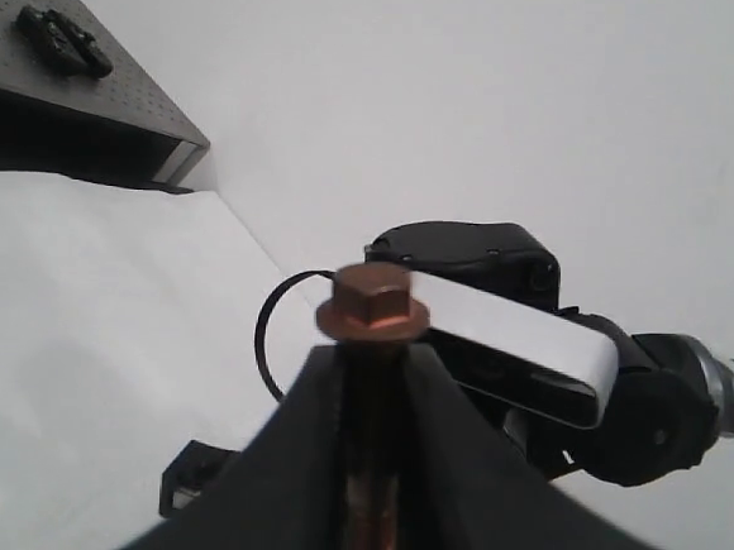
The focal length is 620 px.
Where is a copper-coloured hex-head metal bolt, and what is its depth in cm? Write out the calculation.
Pixel: (371, 309)
Endpoints: (372, 263), (372, 342)
Span in pixels = 342 − 263 = 79 px
Physical span ≈ 1.4 cm
Depth = focal length × physical span / span in pixels = 620 × 1.4 / 79 = 11.0 cm
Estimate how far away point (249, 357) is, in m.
0.628
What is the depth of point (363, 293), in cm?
9.9
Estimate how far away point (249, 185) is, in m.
0.896
